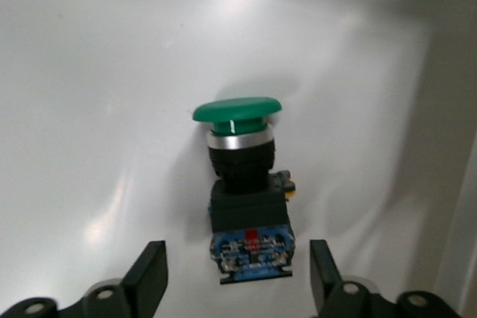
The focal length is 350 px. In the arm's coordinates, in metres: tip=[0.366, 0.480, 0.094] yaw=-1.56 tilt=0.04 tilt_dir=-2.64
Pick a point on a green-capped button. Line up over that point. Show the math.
Green-capped button: at (242, 115)
Spot straight below the gripper: (237, 253)
Offset right in the picture: about 0.004 m
Offset up in the picture: about 0.067 m
Picture right, in the arm's axes = (cos(yaw), sin(yaw)) = (cos(-1.56), sin(-1.56)) = (0.011, -1.000)
Picture up, in the arm's axes = (-sin(yaw), cos(yaw)) = (1.000, 0.011)
Move = offset right * picture right + offset up * picture up = 0.004 * (0.011, -1.000) + 0.067 * (1.000, 0.011) = (0.067, -0.003) m
New position = tip + move = (0.366, 0.480) + (0.067, -0.003) = (0.433, 0.477) m
Length of the move = sqrt(0.067^2 + (-0.003)^2) = 0.067 m
Lined up to begin with (within 0.02 m)? 0.067 >= 0.02, so no
